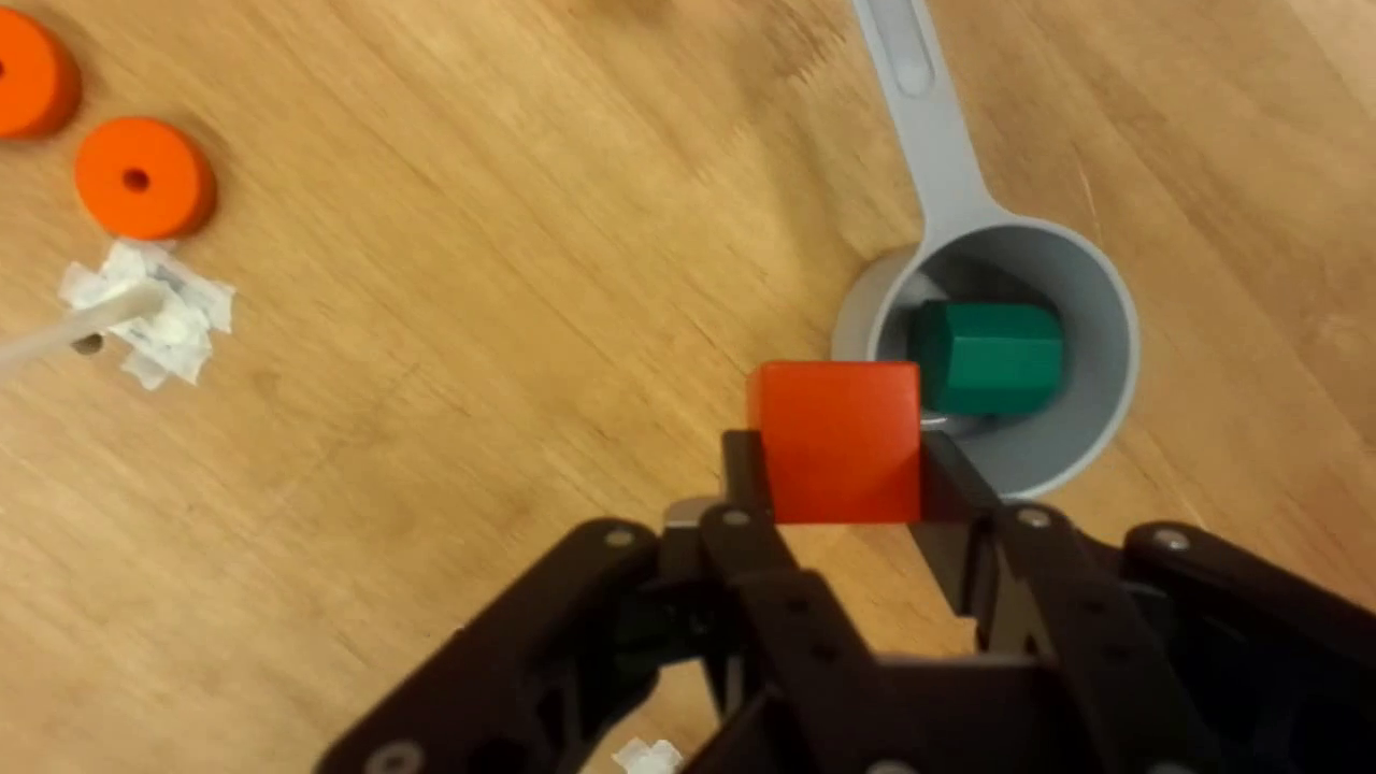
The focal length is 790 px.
Prompt: Does `assert z(the green block at (986, 347)) >= z(the orange block at (833, 410))` pass, with z the distance along the camera's optical axis?
Response: yes

Prompt: Considering only the green block at (986, 347) and the orange block at (833, 410), is the orange block at (833, 410) in the foreground or the background?
Response: the foreground

